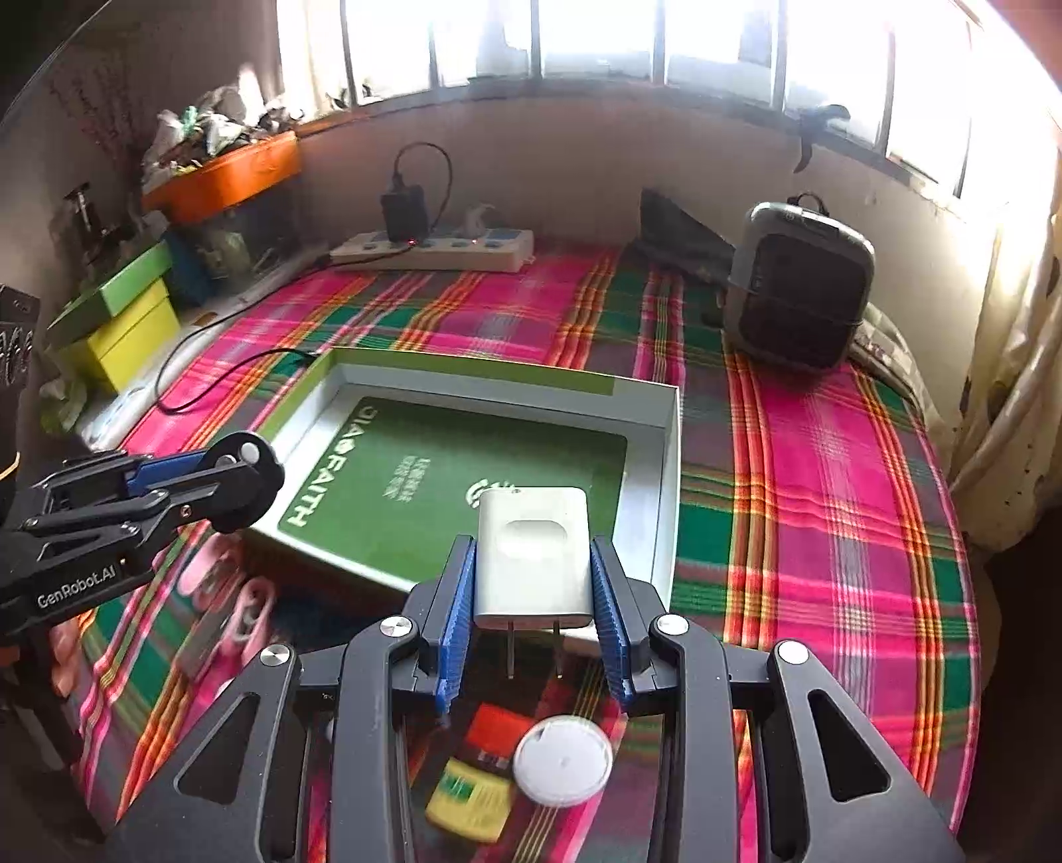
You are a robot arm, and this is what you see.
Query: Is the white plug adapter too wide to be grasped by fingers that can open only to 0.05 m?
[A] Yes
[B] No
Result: [B] No
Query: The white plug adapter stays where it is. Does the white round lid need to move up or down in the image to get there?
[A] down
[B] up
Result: [B] up
